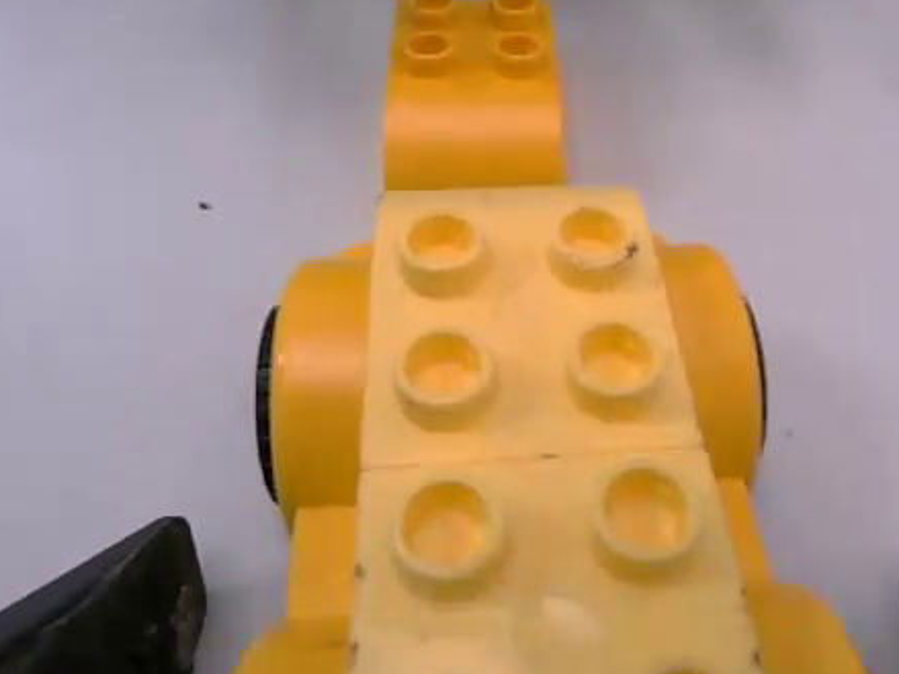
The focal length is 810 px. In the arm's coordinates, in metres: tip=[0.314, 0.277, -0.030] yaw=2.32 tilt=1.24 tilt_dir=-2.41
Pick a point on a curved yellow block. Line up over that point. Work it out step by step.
Curved yellow block: pixel (717, 339)
Going straight down, the gripper lands at: (559, 560)
Error right in the picture ~ 0.017 m
Error up in the picture ~ 0.018 m
Picture right, in the arm's axes = (cos(yaw), sin(yaw)) = (cos(2.32), sin(2.32)) = (-0.681, 0.732)
Picture up, in the arm's axes = (-sin(yaw), cos(yaw)) = (-0.732, -0.681)
Move = error right * picture right + error up * picture up = 0.017 * (-0.681, 0.732) + 0.018 * (-0.732, -0.681) = (-0.025, 0.000) m
Goal = tip + move = (0.314, 0.277) + (-0.025, 0.000) = (0.289, 0.277) m
Distance to move = sqrt((-0.025)**2 + 0.000**2) = 0.025 m
Lined up already (within 0.02 m)? 0.025 >= 0.02, so no
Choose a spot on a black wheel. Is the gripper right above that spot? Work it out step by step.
Black wheel: pixel (267, 349)
Going straight down, the gripper lands at: (559, 560)
Error right in the picture ~ -0.037 m
Error up in the picture ~ 0.019 m
Picture right, in the arm's axes = (cos(yaw), sin(yaw)) = (cos(2.32), sin(2.32)) = (-0.681, 0.732)
Picture up, in the arm's axes = (-sin(yaw), cos(yaw)) = (-0.732, -0.681)
Move = error right * picture right + error up * picture up = -0.037 * (-0.681, 0.732) + 0.019 * (-0.732, -0.681) = (0.011, -0.040) m
Goal = tip + move = (0.314, 0.277) + (0.011, -0.040) = (0.325, 0.237) m
Distance to move = sqrt(0.011**2 + (-0.040)**2) = 0.041 m
Lined up (within 0.02 m)? 0.041 >= 0.02, so no
